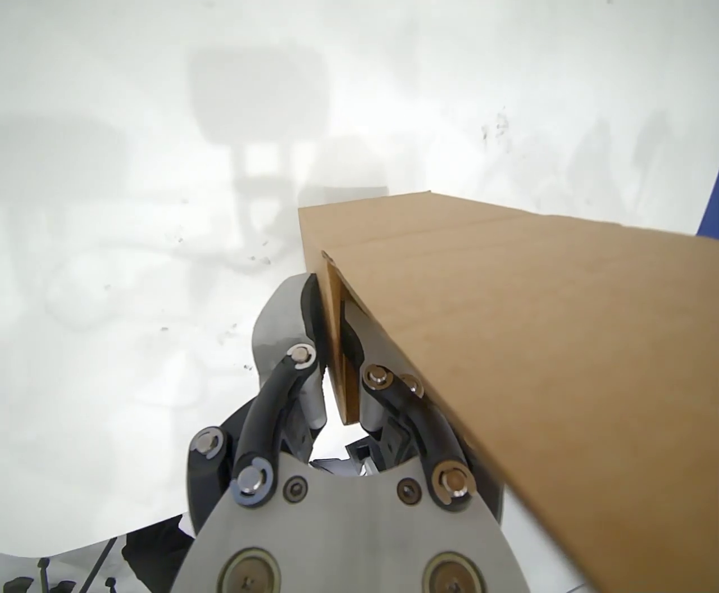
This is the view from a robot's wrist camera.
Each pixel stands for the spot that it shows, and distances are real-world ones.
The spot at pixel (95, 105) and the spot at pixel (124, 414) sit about 20.2 centimetres from each other.
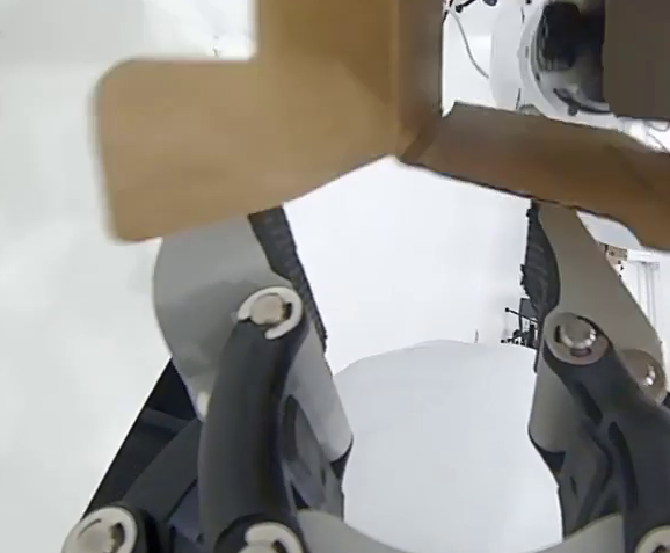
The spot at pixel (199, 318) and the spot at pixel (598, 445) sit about 6.5 centimetres from each other.
